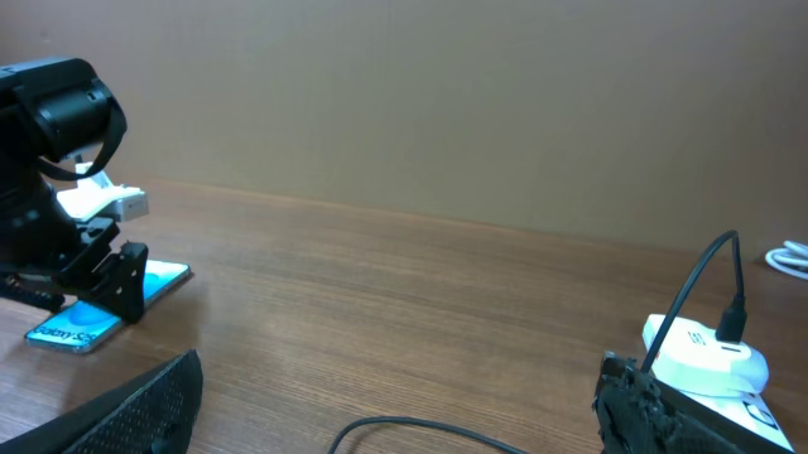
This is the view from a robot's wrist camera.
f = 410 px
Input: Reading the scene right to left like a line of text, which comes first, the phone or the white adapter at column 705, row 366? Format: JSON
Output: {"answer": "the white adapter"}
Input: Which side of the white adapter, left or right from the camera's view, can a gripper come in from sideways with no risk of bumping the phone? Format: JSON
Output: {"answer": "right"}
